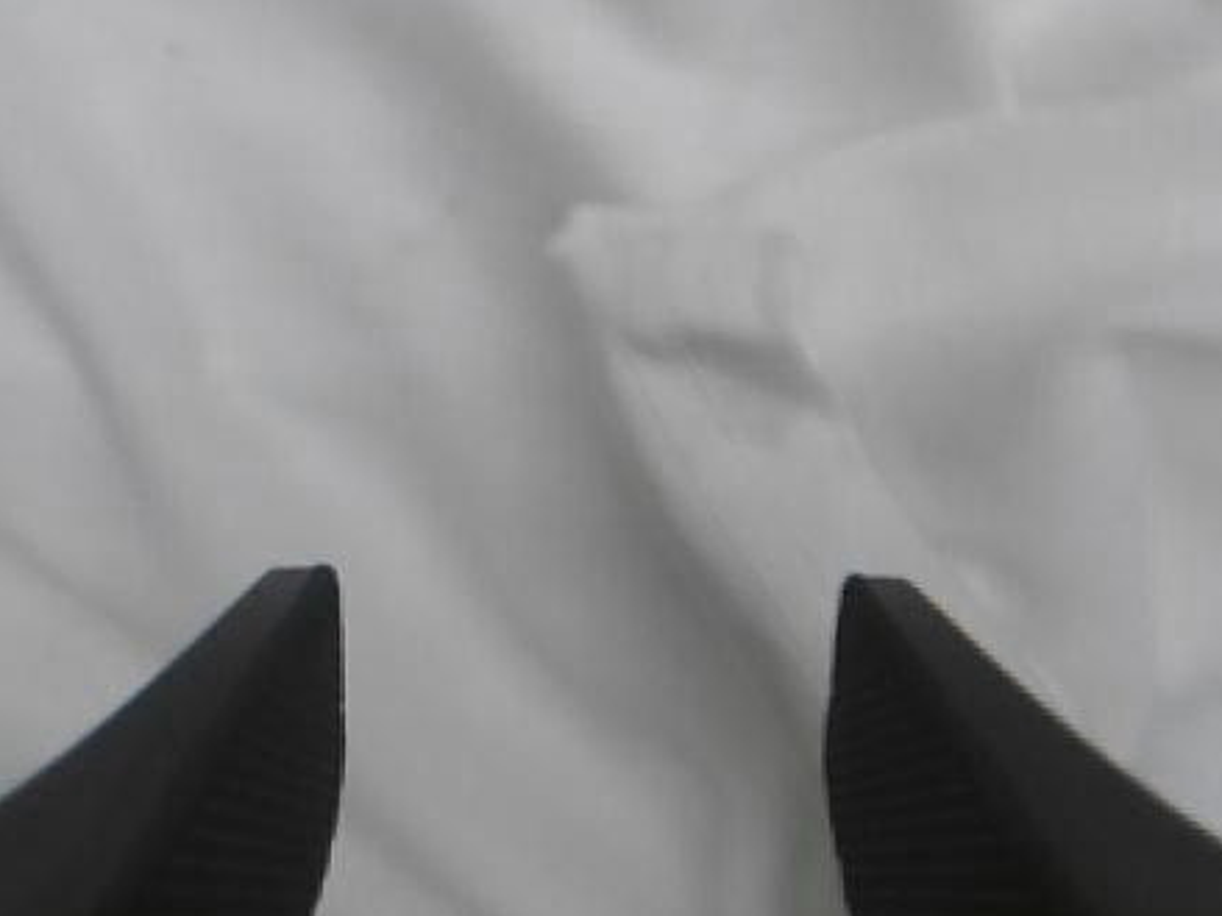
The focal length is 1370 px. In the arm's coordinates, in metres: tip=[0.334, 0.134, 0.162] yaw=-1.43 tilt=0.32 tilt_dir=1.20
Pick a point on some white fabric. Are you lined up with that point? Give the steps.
White fabric: pixel (168, 68)
Spot straight below the gripper: (717, 455)
Offset right in the image ≈ -0.082 m
Offset up in the image ≈ 0.049 m
Image right, in the arm's axes = (cos(yaw), sin(yaw)) = (cos(-1.43), sin(-1.43)) = (0.140, -0.990)
Image up, in the arm's axes = (-sin(yaw), cos(yaw)) = (0.990, 0.140)
Move = offset right × image right + offset up × image up = -0.082 × (0.140, -0.990) + 0.049 × (0.990, 0.140) = (0.037, 0.088) m
Target = tip + move = (0.334, 0.134) + (0.037, 0.088) = (0.371, 0.222) m
Length of the move = √(0.037² + 0.088²) = 0.095 m
Lined up (within 0.02 m)? 0.095 ≥ 0.02, so no
